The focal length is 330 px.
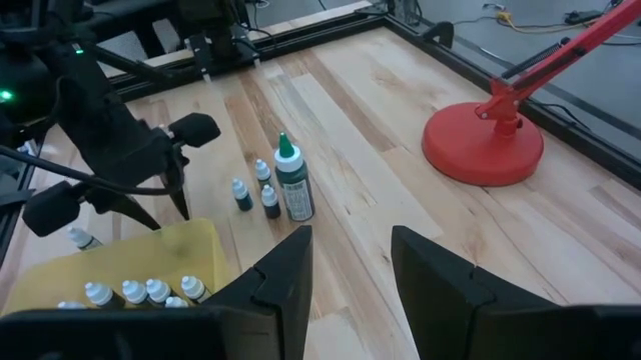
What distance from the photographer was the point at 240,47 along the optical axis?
0.679 meters

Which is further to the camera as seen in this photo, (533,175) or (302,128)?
(302,128)

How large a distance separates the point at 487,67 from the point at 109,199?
0.585 meters

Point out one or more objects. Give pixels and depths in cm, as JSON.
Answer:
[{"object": "larger green bottle", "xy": [291, 183], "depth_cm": 34.5}]

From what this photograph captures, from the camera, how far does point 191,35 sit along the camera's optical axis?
0.702m

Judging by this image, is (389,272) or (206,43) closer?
(389,272)

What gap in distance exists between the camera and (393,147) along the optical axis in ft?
1.527

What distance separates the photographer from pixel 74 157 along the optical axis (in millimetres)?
532

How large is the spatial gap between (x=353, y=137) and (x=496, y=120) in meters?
0.191

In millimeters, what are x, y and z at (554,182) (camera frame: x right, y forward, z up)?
(282, 391, -1)

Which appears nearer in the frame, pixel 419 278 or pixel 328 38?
pixel 419 278

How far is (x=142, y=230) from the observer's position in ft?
1.346

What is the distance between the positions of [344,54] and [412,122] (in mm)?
262

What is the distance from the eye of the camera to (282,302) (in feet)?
0.201

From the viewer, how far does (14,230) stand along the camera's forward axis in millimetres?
435

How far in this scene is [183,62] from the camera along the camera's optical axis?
2.302 ft

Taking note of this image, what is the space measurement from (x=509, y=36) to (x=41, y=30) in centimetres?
297.4

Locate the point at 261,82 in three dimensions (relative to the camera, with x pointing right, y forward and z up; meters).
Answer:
(-0.116, 0.633, 0.193)
